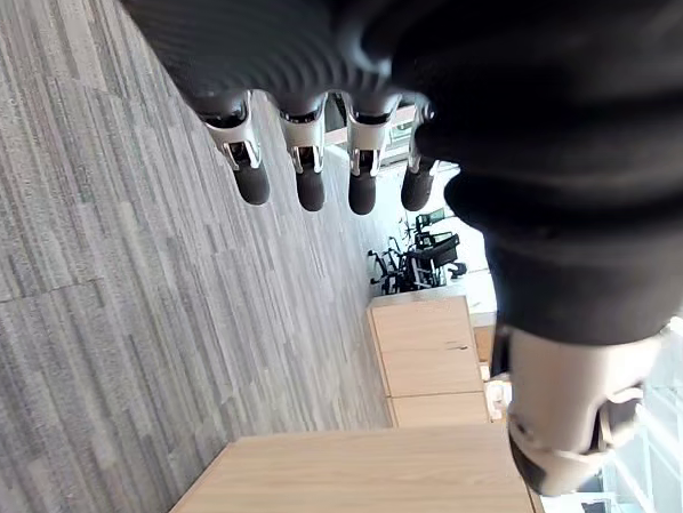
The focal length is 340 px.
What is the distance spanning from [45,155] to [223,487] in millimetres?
847

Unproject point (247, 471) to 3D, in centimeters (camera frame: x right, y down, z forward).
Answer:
(-23.9, 54.7, 87.6)

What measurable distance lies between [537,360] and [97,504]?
974mm

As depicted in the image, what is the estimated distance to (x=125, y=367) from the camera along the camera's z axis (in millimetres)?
835

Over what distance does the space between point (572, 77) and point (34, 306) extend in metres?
0.900

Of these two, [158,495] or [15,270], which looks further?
[158,495]

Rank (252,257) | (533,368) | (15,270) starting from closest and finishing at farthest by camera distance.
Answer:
(533,368), (15,270), (252,257)

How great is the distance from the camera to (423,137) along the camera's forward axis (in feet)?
0.199

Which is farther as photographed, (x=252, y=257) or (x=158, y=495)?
(x=252, y=257)

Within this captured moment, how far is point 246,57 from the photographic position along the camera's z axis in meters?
0.069

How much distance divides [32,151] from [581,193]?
981 millimetres

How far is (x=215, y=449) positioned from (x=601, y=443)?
3.970ft

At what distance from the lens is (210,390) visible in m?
1.095

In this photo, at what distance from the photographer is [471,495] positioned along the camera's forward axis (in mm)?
660

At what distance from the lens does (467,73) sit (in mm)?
48

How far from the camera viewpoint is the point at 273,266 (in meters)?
1.663

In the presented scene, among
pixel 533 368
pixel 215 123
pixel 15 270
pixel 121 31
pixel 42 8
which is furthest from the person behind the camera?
pixel 121 31

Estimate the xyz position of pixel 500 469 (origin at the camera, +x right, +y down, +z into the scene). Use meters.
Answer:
(0.334, 0.445, 0.707)

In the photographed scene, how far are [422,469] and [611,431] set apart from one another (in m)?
0.820

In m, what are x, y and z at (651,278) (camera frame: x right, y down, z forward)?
(0.046, 0.003, 0.050)

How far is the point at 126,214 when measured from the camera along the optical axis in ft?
3.033

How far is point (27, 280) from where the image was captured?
2.242 feet

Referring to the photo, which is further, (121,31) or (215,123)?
(121,31)
